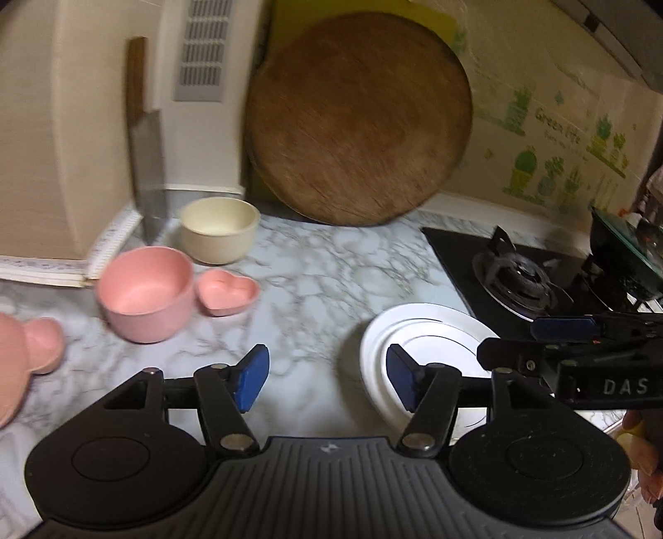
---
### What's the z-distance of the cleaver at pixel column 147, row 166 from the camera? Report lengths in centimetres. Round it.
37 cm

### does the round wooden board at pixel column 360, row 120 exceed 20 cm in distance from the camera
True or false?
True

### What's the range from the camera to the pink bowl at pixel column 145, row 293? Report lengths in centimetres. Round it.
33 cm

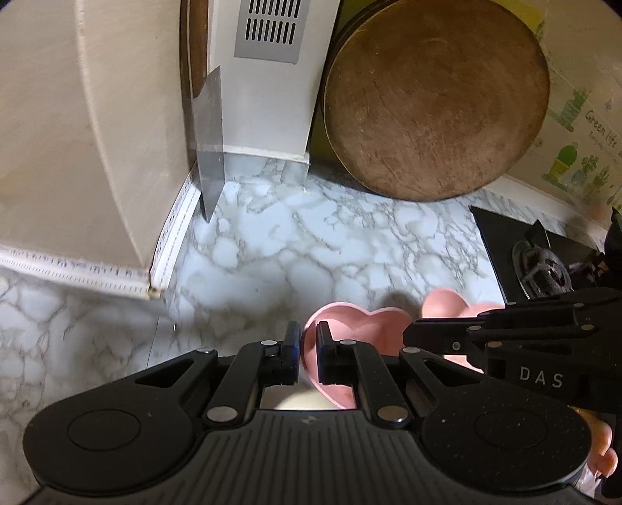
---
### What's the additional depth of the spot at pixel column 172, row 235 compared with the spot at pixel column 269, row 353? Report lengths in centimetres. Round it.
19 cm

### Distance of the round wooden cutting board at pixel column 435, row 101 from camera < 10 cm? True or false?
False

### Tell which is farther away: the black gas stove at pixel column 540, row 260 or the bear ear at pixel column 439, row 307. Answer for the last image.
The black gas stove

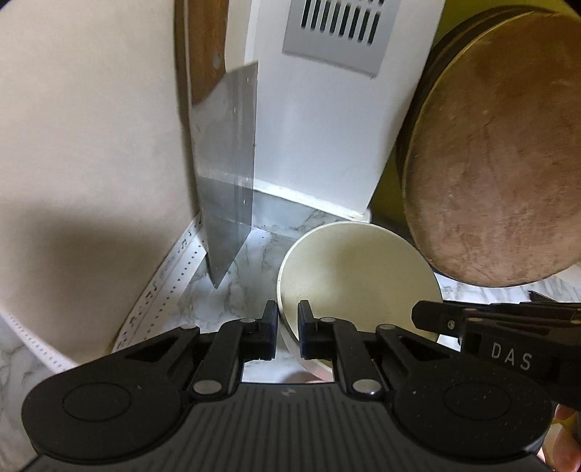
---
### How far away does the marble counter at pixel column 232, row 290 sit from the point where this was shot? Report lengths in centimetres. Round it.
27 cm

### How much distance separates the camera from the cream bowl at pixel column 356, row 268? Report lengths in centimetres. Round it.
20 cm

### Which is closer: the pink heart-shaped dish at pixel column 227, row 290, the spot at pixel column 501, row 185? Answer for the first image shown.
The pink heart-shaped dish at pixel column 227, row 290

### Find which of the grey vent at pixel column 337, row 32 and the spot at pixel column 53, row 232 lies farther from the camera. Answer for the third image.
The grey vent at pixel column 337, row 32

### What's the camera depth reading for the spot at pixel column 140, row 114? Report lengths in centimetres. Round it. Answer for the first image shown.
30 cm

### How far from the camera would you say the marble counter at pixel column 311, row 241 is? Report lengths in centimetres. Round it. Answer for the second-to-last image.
41 cm

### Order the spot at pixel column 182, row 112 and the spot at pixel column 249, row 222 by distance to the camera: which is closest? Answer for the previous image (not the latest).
The spot at pixel column 182, row 112

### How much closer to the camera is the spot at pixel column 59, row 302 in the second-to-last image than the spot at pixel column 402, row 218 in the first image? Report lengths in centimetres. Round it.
38 cm

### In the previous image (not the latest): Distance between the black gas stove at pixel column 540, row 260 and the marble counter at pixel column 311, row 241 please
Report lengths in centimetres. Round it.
45 cm

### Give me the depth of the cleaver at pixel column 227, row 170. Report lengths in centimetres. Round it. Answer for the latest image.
21 cm

